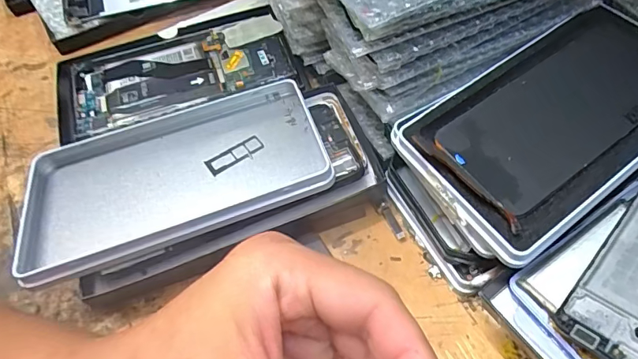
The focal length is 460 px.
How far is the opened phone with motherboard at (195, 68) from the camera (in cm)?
36.0
